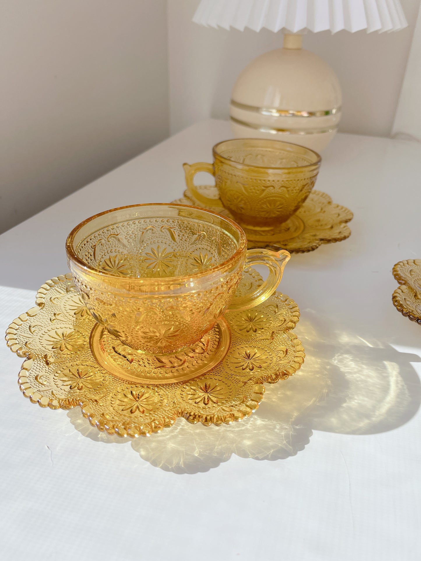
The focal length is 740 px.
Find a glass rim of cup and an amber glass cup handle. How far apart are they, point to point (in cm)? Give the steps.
Glass rim of cup: pixel (155, 280), depth ≈ 37.4 cm
Amber glass cup handle: pixel (270, 281), depth ≈ 43.8 cm
Offset in the image plane ≈ 6.3 cm
Depth offset = 43.8 − 37.4 = 6.4 cm
Straight-line distance = √(offset in the image plane² + depth offset²) = √(6.3² + 6.4²) = 9.0 cm
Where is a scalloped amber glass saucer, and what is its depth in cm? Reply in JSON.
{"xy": [147, 377], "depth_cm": 40.3}
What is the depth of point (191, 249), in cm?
46.7
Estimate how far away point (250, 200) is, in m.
0.56
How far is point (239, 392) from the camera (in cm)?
38.9
